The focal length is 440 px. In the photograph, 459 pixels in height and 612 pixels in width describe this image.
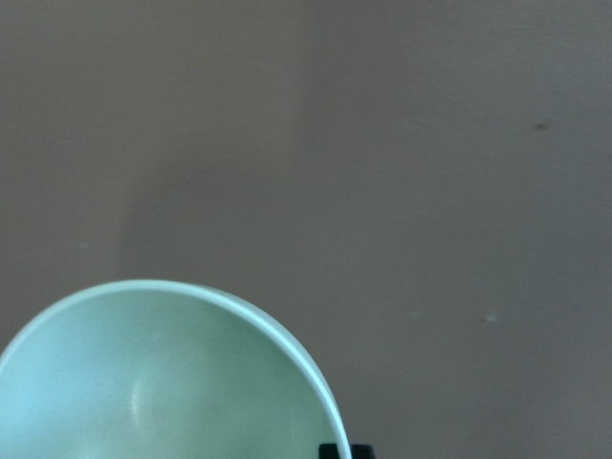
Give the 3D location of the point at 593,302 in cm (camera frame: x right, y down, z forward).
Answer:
(12.9, 3.4, 19.8)

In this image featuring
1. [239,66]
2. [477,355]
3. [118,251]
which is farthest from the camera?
[118,251]

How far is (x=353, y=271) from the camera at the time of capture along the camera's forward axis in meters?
0.224

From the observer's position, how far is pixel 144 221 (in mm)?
253

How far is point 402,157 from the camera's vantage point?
0.217m

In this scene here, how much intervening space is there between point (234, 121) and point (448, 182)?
0.115 meters

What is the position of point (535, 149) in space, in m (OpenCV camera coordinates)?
(0.105, -0.036, 0.203)

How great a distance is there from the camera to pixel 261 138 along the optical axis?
0.769ft

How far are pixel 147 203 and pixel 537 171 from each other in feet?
0.666

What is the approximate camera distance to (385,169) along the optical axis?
0.720ft

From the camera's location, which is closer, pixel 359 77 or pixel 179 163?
pixel 359 77

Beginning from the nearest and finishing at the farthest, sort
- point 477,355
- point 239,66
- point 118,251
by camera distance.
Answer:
1. point 477,355
2. point 239,66
3. point 118,251

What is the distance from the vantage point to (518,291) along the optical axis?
0.673ft

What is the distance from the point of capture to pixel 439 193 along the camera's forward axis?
8.40 inches

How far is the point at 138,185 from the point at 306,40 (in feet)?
0.403

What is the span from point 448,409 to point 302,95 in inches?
6.78

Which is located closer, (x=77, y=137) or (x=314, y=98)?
(x=314, y=98)

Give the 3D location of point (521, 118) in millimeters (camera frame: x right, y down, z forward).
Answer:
(99, -51, 204)

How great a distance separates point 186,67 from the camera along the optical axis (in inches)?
9.58

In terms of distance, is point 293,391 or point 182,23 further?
point 182,23

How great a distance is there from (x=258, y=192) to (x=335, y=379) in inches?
4.13

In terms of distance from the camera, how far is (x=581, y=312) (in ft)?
0.653

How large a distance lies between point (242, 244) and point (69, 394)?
0.104 m
